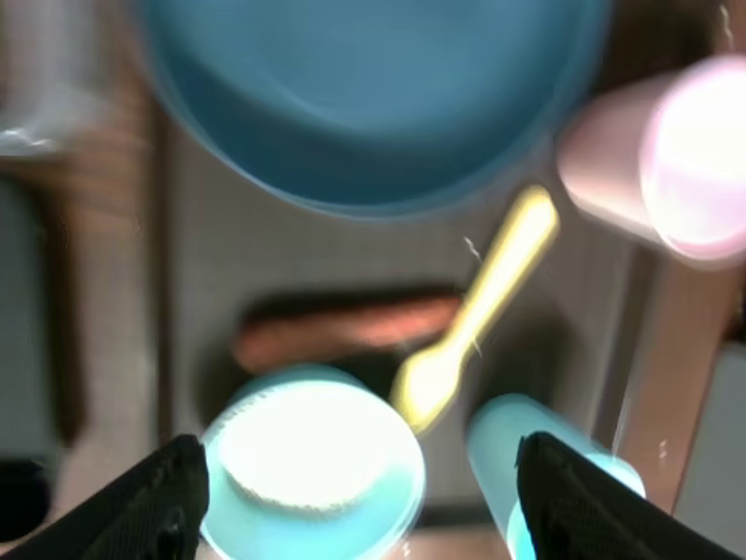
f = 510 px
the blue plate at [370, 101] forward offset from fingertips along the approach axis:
20.6 cm.
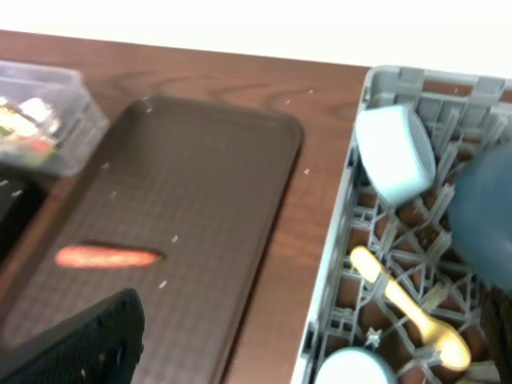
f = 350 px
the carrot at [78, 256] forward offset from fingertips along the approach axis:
28.2 cm.
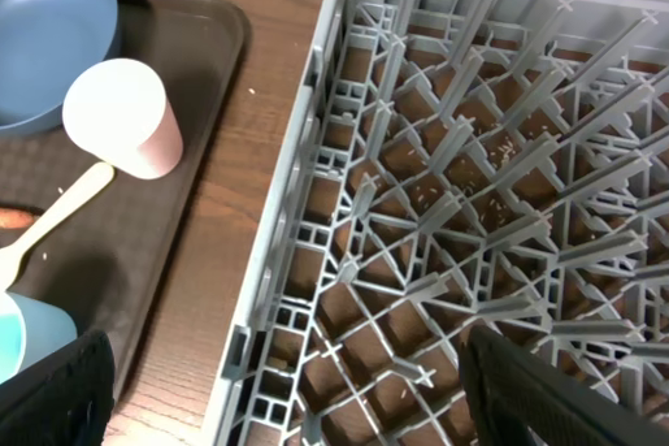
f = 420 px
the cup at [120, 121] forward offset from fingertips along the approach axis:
23.0 cm.
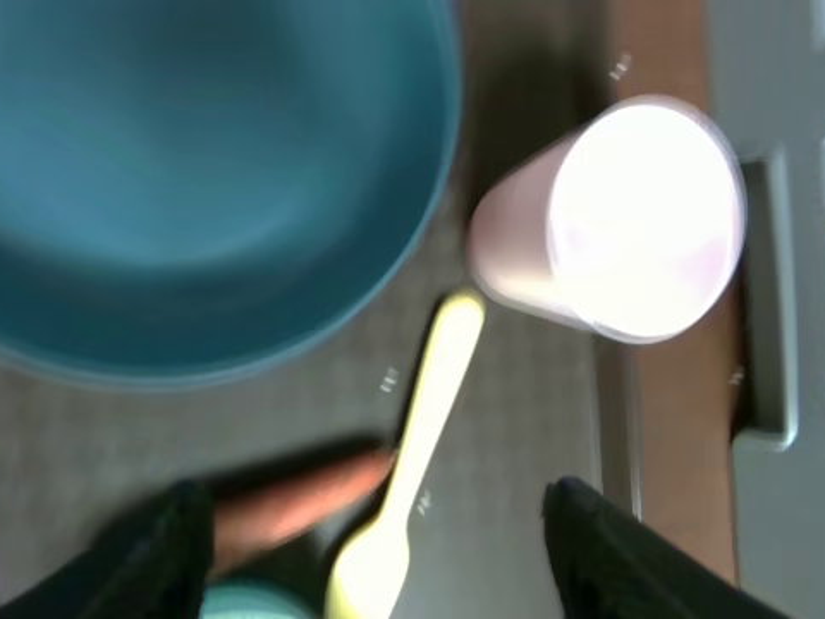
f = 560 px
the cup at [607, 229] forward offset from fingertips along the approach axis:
11.1 cm.
